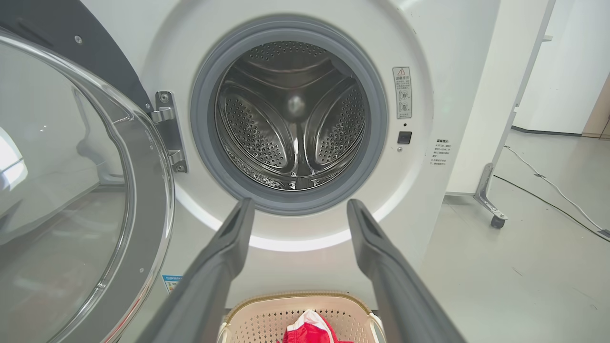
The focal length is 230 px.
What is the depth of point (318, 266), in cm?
50.5
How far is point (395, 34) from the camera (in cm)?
34.3
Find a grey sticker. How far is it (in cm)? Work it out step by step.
Location: (401, 72)
Opposite edges: (400, 67), (405, 118)
Apparent span = sqrt((405 - 400)**2 + (118 - 67)**2) = 51 px
Real span ~ 8.1 cm
Depth = focal length * real span / apparent span = 230 * 8.1 / 51 = 36.5 cm
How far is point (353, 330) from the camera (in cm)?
46.0
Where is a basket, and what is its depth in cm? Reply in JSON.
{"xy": [257, 320], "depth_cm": 46.5}
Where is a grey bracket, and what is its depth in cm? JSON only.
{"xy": [164, 118], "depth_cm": 35.1}
